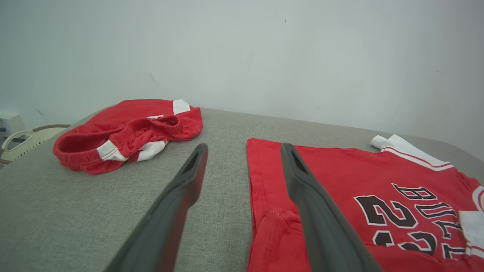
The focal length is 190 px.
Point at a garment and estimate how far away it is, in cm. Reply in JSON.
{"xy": [126, 133], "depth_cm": 24.2}
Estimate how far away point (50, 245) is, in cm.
15.7
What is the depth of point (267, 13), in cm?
51.6
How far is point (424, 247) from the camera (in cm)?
18.3
